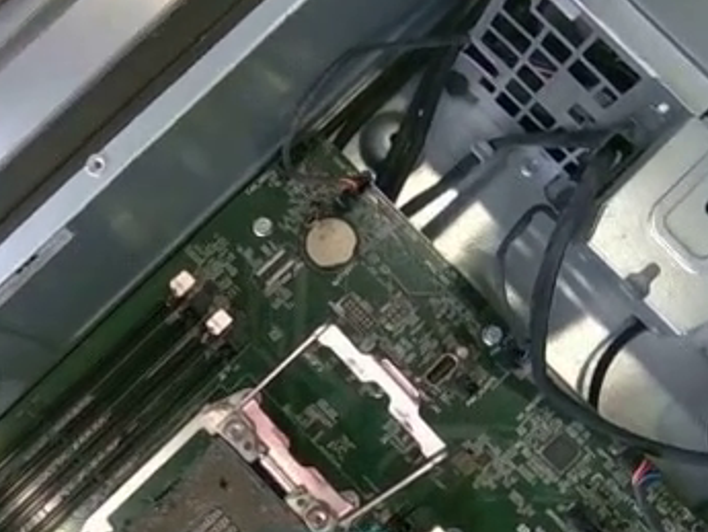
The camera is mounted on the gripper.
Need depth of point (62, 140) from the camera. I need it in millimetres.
175mm
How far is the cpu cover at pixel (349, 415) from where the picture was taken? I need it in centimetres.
32.2cm
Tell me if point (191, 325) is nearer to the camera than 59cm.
yes
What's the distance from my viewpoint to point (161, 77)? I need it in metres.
0.182m
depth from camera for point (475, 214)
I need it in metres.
0.357m
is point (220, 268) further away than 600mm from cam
no
